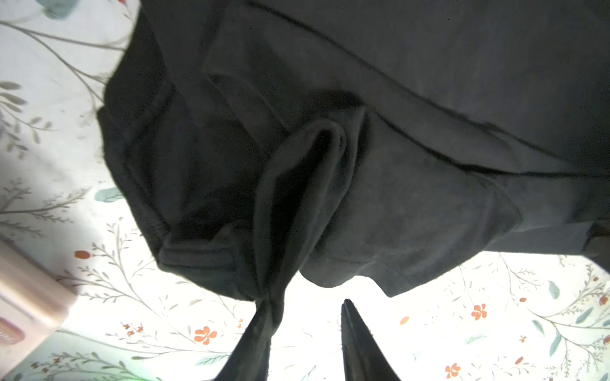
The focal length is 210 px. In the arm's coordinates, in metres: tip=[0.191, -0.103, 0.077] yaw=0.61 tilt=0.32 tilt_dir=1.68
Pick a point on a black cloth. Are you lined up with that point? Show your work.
Black cloth: pixel (333, 140)
Spot straight below the gripper: (288, 246)
Error right in the picture: about 0.017 m
Error up in the picture: about 0.070 m
Picture right, in the arm's axes = (cos(yaw), sin(yaw)) = (cos(0.61), sin(0.61)) = (0.820, 0.573)
Picture up, in the arm's axes = (-sin(yaw), cos(yaw)) = (-0.573, 0.820)
Move = error right * picture right + error up * picture up = 0.017 * (0.820, 0.573) + 0.070 * (-0.573, 0.820) = (-0.026, 0.067) m
New position = tip + move = (0.191, -0.103) + (-0.026, 0.067) = (0.165, -0.036) m
Distance to move = sqrt((-0.026)^2 + 0.067^2) = 0.072 m
Lined up (within 0.02 m)? 0.072 >= 0.02, so no
